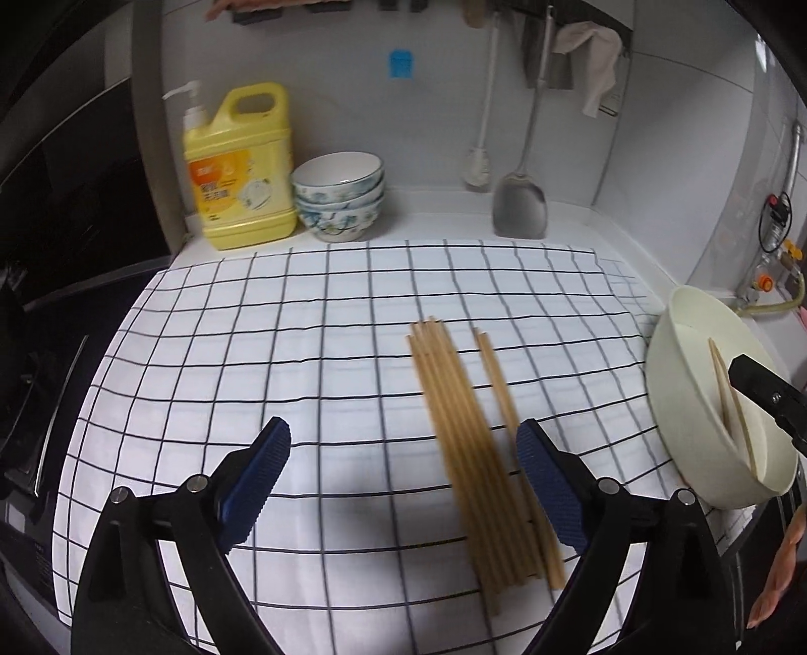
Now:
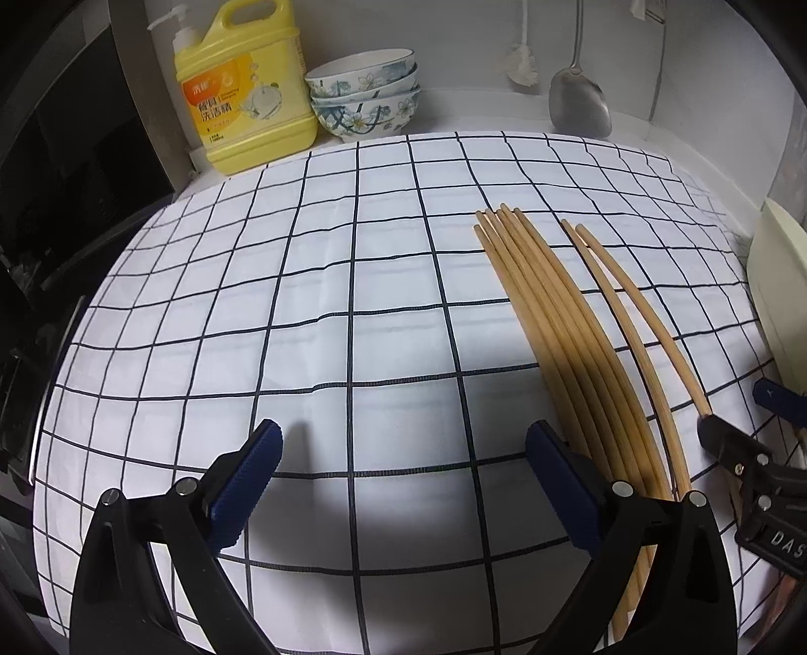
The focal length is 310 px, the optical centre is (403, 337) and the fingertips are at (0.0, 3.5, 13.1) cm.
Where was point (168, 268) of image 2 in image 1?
[176, 336]
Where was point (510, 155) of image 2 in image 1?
[447, 265]
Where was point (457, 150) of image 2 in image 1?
[405, 260]
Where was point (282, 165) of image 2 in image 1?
[267, 256]
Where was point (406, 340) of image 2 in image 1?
[354, 418]
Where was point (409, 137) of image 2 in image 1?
[369, 244]
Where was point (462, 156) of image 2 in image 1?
[409, 267]
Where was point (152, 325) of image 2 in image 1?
[169, 383]
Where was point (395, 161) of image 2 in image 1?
[356, 268]
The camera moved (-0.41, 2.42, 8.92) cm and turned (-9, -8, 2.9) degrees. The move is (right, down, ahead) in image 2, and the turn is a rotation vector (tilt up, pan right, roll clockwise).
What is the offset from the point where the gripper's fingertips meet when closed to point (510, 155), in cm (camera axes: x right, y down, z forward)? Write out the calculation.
In image 1: (447, 265)
Lens distortion: too large to triangulate
Depth: about 23.3 cm
Right of the camera: about 9.6 cm
Down from the camera: about -16.4 cm
From the fingertips = (right, down, depth) - fingertips = (9.6, -16.4, 23.3) - (0.0, 3.5, 13.1) = (9.6, -19.9, 10.2) cm
Between the fingers? no
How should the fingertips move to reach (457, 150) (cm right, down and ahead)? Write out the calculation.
In image 1: (405, 260)
Lens distortion: too large to triangulate
Depth: about 23.7 cm
Right of the camera: about 4.8 cm
Down from the camera: about -16.6 cm
From the fingertips = (right, down, depth) - fingertips = (4.8, -16.6, 23.7) - (0.0, 3.5, 13.1) = (4.8, -20.1, 10.6) cm
Between the fingers? no
